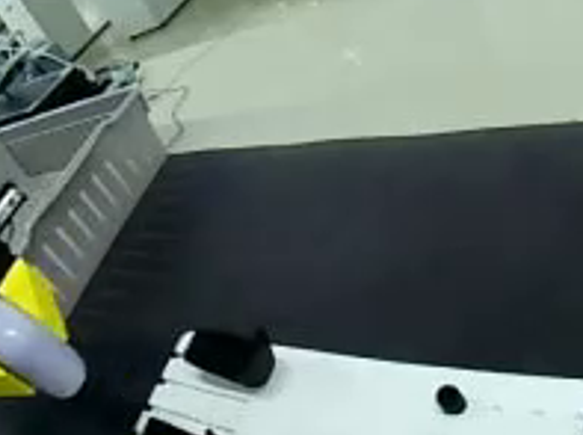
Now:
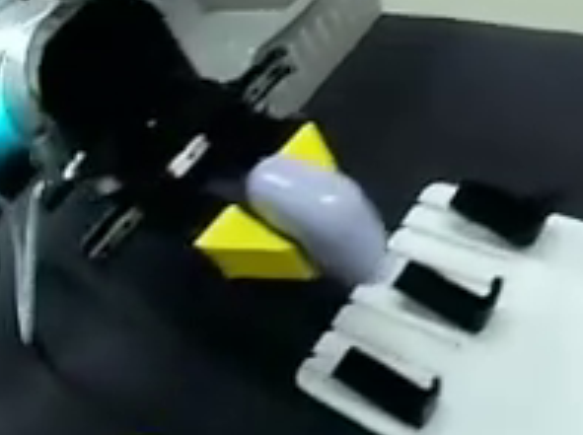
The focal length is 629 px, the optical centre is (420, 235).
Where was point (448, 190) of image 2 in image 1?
[187, 339]
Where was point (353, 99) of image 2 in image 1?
[149, 248]
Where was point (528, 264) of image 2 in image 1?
[262, 404]
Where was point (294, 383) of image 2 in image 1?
out of view
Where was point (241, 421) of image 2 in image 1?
out of view
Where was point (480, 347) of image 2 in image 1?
out of view
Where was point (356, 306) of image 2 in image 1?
out of view
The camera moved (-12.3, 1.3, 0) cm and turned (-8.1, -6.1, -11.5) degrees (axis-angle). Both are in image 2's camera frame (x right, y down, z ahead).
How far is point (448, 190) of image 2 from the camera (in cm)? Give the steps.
In image 1: (187, 339)
Lens distortion: too large to triangulate
Estimated depth ≈ 39.6 cm
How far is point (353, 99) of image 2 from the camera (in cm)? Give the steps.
In image 1: (149, 248)
Lens distortion: too large to triangulate
Estimated depth ≈ 50.7 cm
